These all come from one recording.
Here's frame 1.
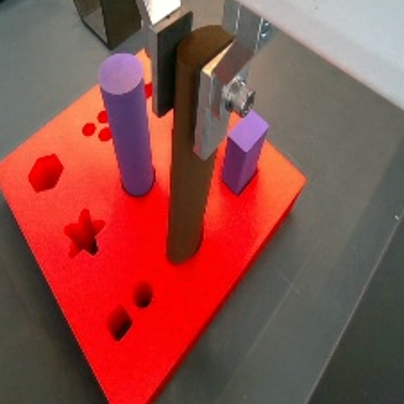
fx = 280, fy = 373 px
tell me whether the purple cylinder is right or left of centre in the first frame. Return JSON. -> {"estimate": "left"}
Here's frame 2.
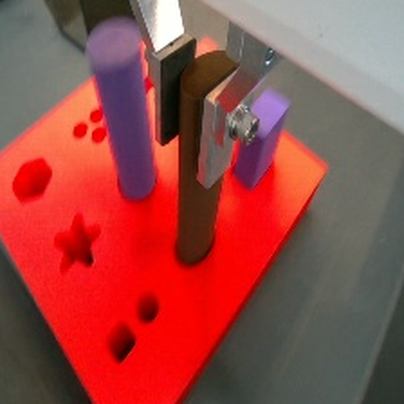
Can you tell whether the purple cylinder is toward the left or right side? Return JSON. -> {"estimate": "left"}
